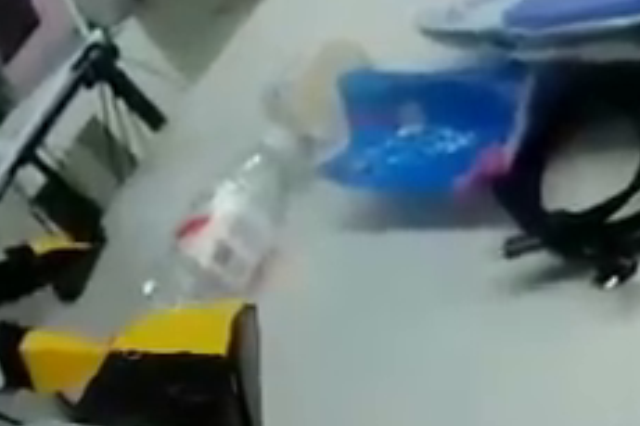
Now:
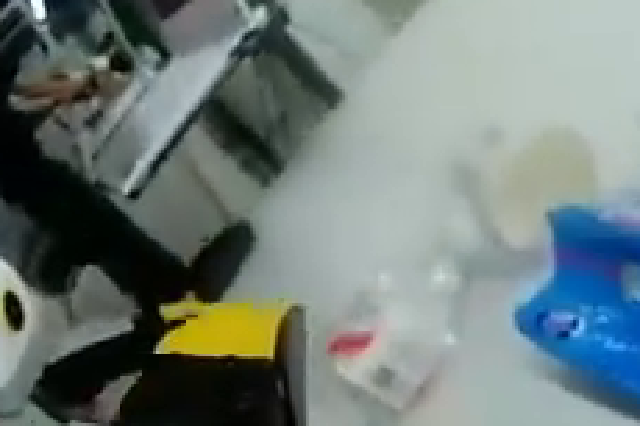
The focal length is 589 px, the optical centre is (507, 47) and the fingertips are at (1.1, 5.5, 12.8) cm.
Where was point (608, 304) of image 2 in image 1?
[394, 139]
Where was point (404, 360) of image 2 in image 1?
[239, 237]
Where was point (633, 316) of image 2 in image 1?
[414, 139]
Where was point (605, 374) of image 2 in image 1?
[399, 187]
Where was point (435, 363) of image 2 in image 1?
[267, 249]
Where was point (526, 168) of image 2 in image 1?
[320, 66]
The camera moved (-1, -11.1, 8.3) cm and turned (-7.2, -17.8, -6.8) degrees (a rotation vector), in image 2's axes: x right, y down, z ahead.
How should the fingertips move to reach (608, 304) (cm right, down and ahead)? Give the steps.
In image 1: (394, 139)
Lens distortion: too large to triangulate
Estimated depth: about 25.3 cm
Right of the camera: about 4.7 cm
Down from the camera: about 12.0 cm
From the fingertips = (right, down, depth) - fingertips = (4.7, 12.0, 25.3) - (1.1, 5.5, 12.8) = (3.6, 6.5, 12.5) cm
Is that point where the fingertips would close? no
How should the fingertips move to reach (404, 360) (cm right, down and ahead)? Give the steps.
In image 1: (239, 237)
Lens distortion: too large to triangulate
Estimated depth: about 28.3 cm
Right of the camera: about -5.5 cm
Down from the camera: about 16.9 cm
From the fingertips = (right, down, depth) - fingertips = (-5.5, 16.9, 28.3) - (1.1, 5.5, 12.8) = (-6.6, 11.4, 15.5) cm
Is that point where the fingertips would close? no
